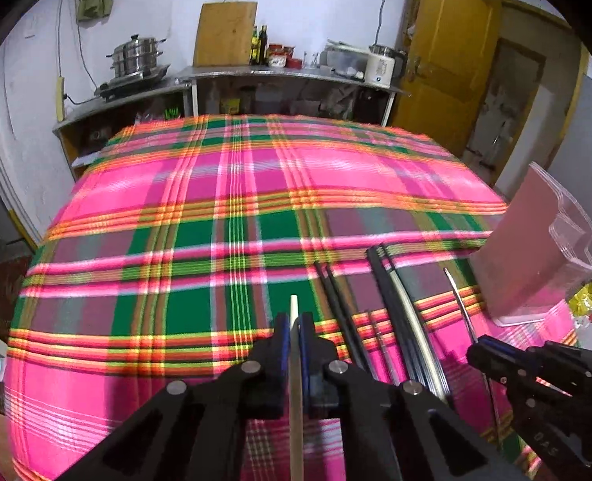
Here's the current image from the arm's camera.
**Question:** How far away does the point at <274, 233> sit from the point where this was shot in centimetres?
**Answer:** Looks like 21.2cm.

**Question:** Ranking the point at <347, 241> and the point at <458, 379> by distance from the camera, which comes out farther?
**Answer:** The point at <347, 241> is more distant.

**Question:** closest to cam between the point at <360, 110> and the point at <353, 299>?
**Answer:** Going with the point at <353, 299>.

